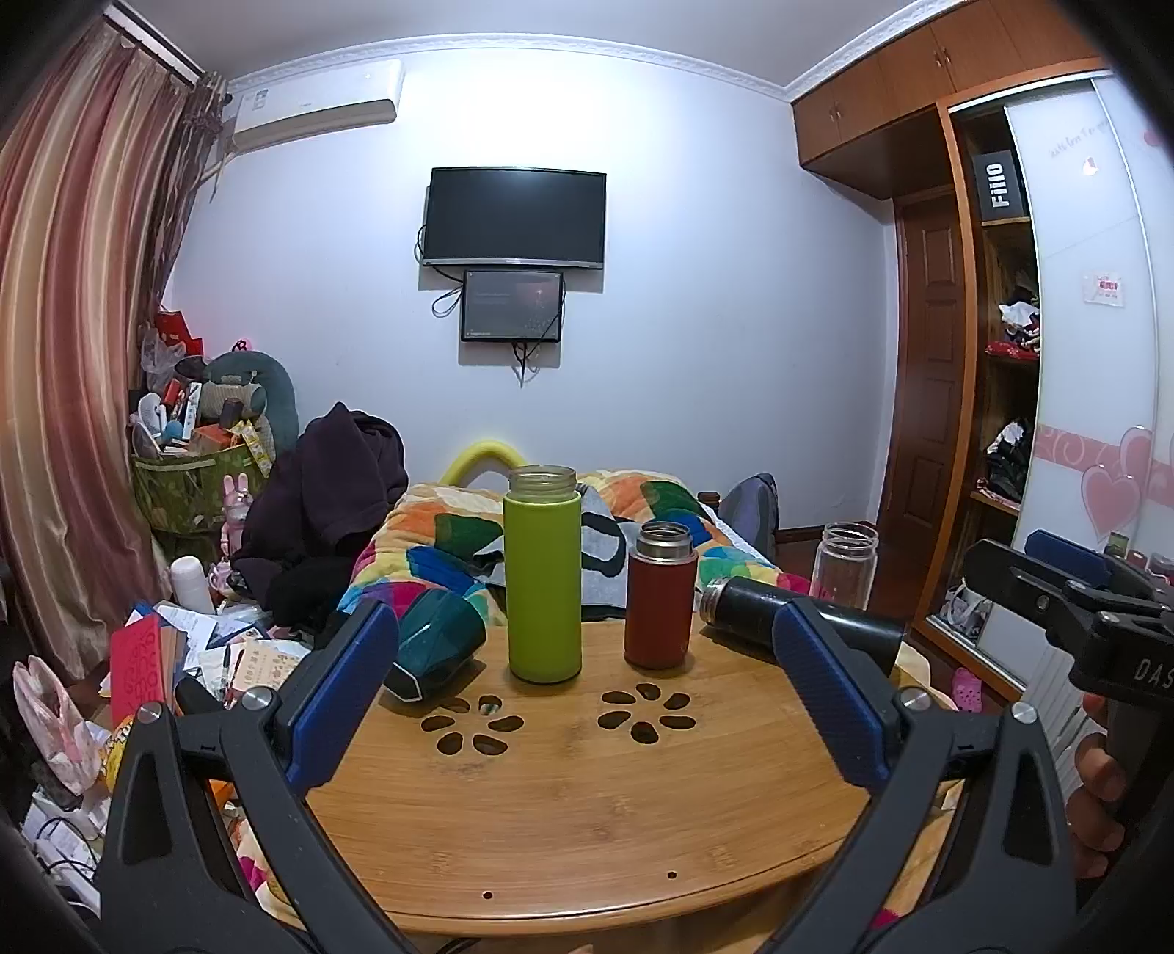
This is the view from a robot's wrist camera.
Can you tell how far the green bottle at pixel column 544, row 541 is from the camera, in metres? Approximately 0.33 metres.
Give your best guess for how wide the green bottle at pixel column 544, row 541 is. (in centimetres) I'd estimate 6 centimetres.
